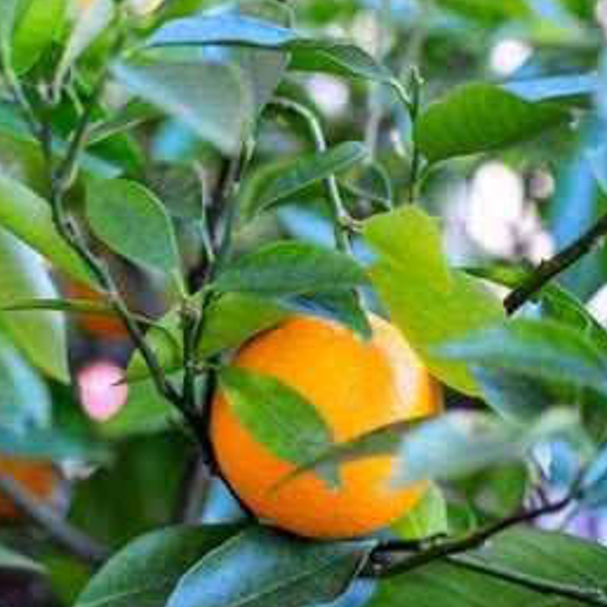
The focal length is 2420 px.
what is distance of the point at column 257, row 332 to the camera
The camera is 818 millimetres from the point at column 257, row 332.

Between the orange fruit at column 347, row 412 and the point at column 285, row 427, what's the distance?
approx 29 millimetres

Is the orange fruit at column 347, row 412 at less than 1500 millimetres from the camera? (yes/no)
Yes.

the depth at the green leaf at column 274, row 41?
It's about 737 millimetres away.

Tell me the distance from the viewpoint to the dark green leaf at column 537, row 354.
That's 665 millimetres.

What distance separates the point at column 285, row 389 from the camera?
Somewhere near 774 millimetres.

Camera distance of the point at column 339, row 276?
Approximately 731 millimetres.

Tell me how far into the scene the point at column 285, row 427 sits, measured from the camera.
Approximately 766 millimetres.

